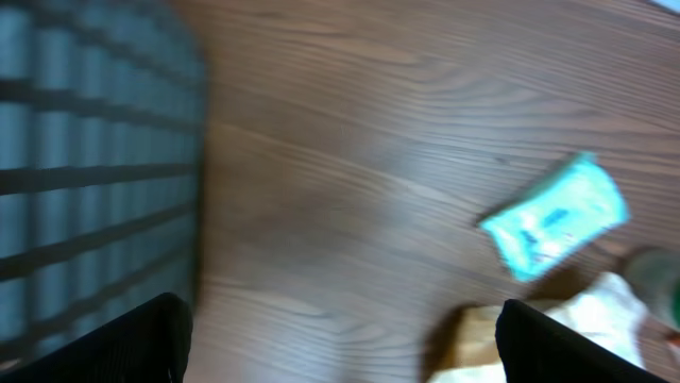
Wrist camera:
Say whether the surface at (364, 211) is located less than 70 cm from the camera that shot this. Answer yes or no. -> yes
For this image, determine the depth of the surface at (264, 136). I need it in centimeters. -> 36.5 cm
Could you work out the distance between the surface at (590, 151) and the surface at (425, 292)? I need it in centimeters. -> 21.9 cm
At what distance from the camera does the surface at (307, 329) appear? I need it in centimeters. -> 38.0 cm
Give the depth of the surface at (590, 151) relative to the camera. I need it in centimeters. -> 34.4 cm
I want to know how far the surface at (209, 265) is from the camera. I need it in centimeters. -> 38.1 cm
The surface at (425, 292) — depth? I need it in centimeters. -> 36.7 cm
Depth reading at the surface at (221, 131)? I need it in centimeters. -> 36.8 cm
